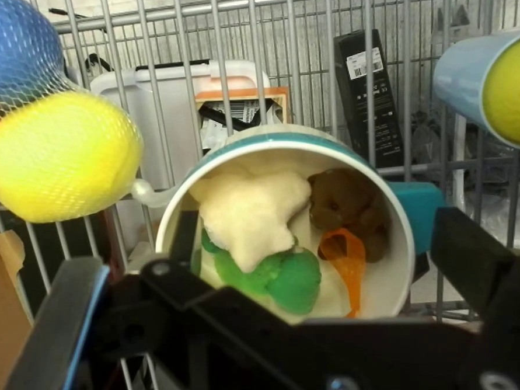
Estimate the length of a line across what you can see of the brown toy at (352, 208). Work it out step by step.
True size ≈ 5.0 cm
Edges: (309, 183), (389, 231)
Size in pixels = √((389 - 309)² + (231 - 183)²) = 93 px
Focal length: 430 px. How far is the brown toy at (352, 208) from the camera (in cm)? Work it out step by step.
Distance = focal length × true size / size in pixels = 430 × 5.0 / 93 = 23.1 cm
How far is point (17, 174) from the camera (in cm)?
20.8
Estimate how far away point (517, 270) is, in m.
0.113
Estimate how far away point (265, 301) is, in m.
0.243
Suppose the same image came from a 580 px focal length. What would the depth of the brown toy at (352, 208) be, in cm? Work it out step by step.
Distance = focal length × true size / size in pixels = 580 × 5.0 / 93 = 31.2 cm
